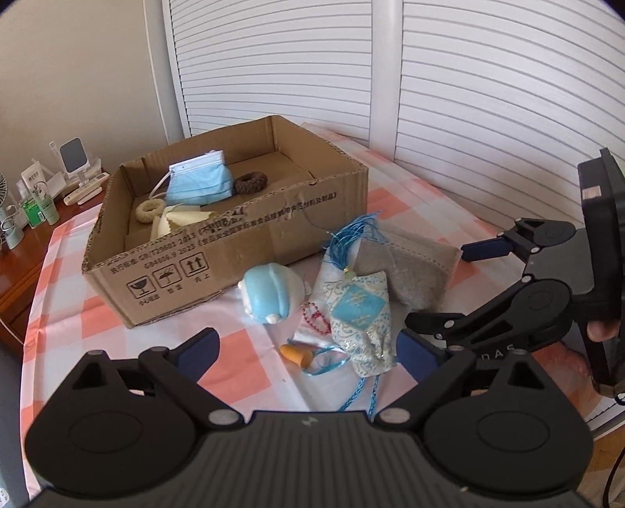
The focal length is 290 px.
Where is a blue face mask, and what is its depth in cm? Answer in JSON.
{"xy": [199, 184], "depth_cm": 32.2}
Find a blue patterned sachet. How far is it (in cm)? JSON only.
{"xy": [361, 317], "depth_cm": 19.6}
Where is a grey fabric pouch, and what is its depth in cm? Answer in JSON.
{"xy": [406, 270], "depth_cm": 21.7}
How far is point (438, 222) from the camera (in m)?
0.31
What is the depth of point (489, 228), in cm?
30.0
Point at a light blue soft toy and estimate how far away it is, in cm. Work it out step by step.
Pixel: (272, 297)
Opposite edges: (242, 301), (303, 283)
Size in pixels = √((303 − 242)² + (301 − 283)²) = 64 px
Physical size ≈ 4.8 cm
Depth = focal length × physical size / size in pixels = 290 × 4.8 / 64 = 21.8 cm
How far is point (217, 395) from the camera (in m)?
0.19
